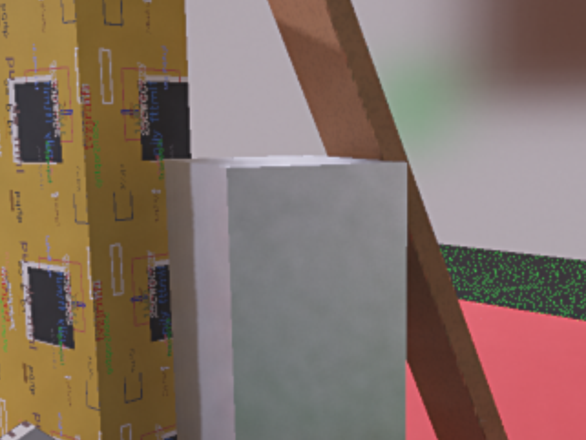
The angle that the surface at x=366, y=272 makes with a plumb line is 0 degrees.
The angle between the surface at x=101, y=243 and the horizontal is 90 degrees.
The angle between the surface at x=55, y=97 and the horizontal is 90 degrees.
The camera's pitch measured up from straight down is 84 degrees.
